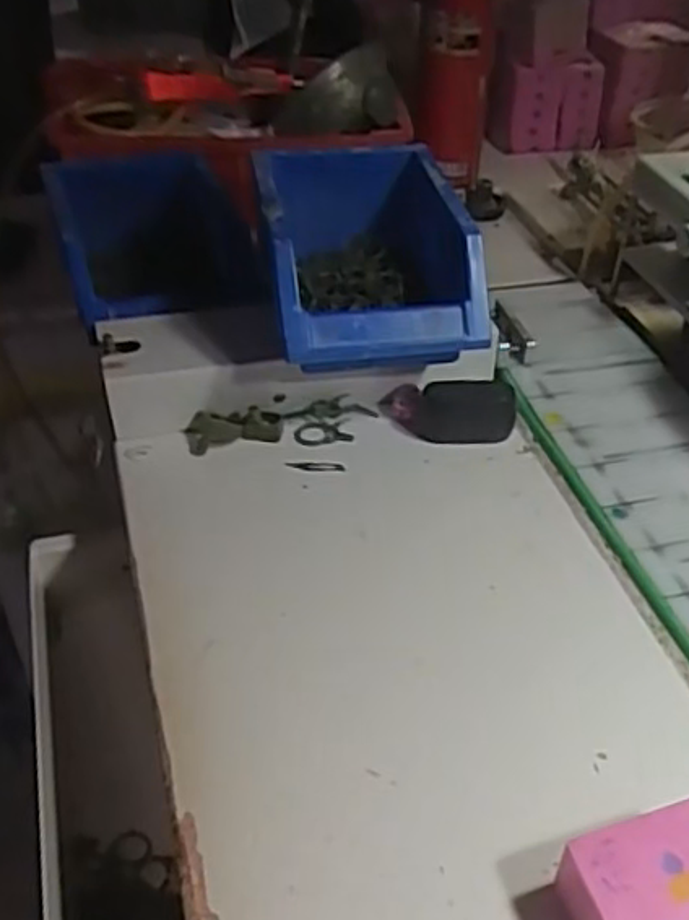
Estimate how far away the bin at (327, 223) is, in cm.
58.9
